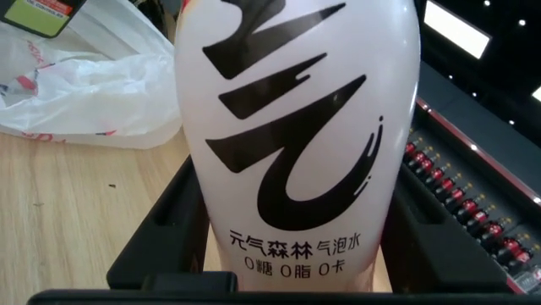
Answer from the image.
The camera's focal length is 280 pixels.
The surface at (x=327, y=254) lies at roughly 7.9 cm from the camera.
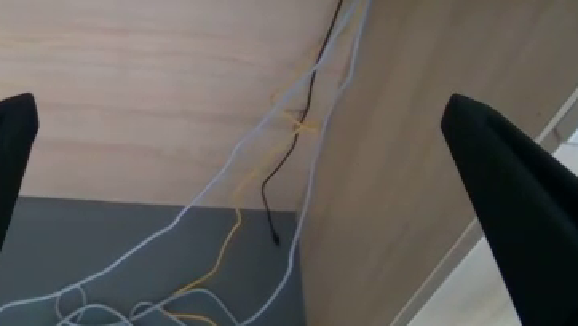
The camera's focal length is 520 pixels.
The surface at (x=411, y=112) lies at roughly 66.1 cm from the camera.
